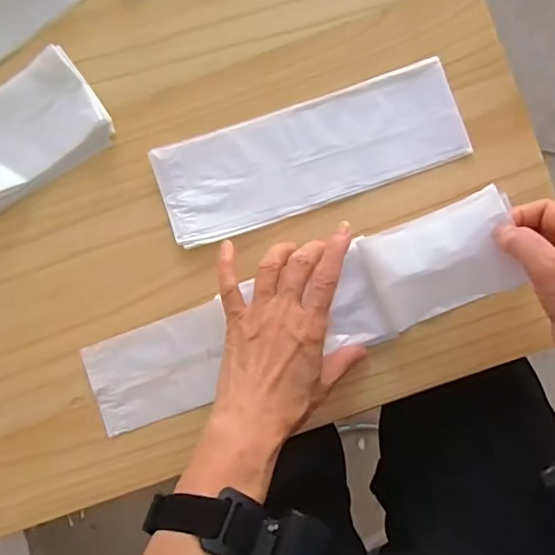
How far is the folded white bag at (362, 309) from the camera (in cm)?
42.2
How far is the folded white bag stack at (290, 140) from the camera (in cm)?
45.3
